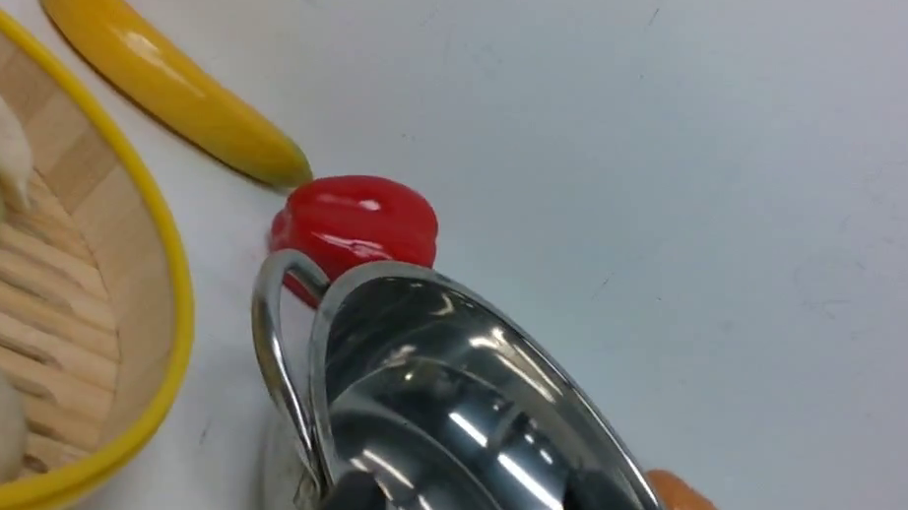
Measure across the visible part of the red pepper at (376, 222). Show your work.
Actual span ≈ 9.4 cm
Endpoints: (270, 236), (435, 215)
Span in the image = sqrt((435 - 270)^2 + (236 - 215)^2) = 166 px
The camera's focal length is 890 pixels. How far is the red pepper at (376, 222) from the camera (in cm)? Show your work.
Depth = focal length * actual span / span in the image = 890 * 9.4 / 166 = 50.4 cm
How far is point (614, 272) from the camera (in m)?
0.65
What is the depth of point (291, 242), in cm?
47.3
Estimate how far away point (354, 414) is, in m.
0.43
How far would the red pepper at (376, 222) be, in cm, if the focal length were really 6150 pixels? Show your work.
Depth = focal length * actual span / span in the image = 6150 * 9.4 / 166 = 348.3 cm
